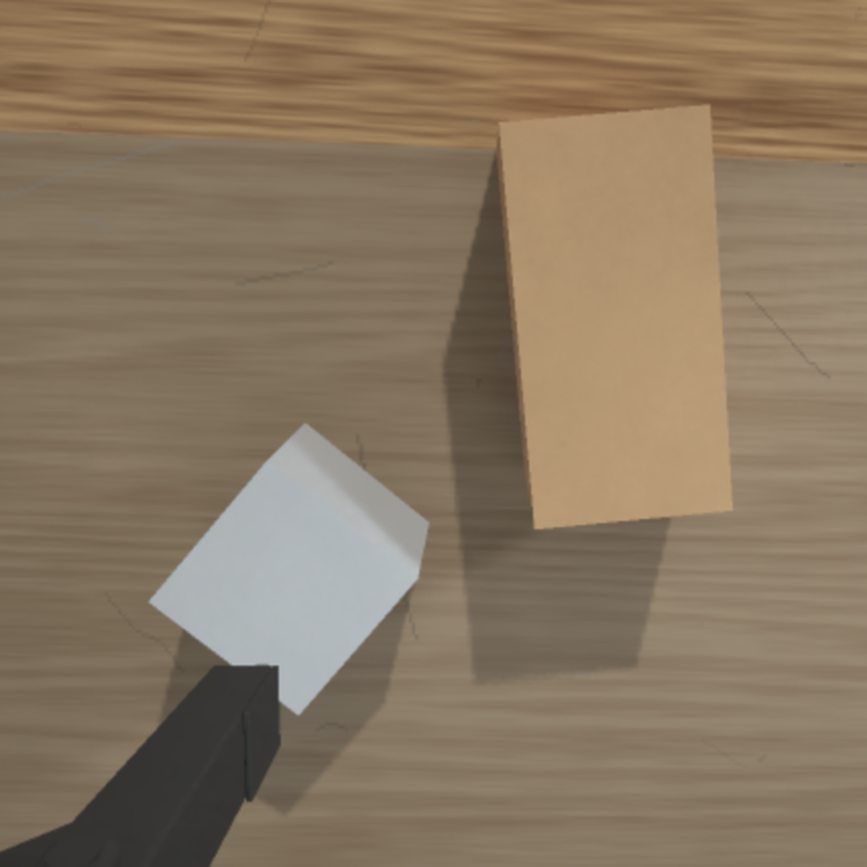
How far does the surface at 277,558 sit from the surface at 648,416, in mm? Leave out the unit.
76
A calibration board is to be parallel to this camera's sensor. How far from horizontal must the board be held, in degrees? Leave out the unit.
12
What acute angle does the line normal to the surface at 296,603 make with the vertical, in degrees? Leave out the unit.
0
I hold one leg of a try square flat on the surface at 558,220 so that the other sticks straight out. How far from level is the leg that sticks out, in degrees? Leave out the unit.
90
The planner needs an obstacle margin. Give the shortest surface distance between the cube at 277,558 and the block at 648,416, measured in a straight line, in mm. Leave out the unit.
25
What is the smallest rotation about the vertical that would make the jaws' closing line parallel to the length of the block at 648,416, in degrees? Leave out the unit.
85
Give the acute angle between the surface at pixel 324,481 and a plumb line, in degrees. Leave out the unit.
0
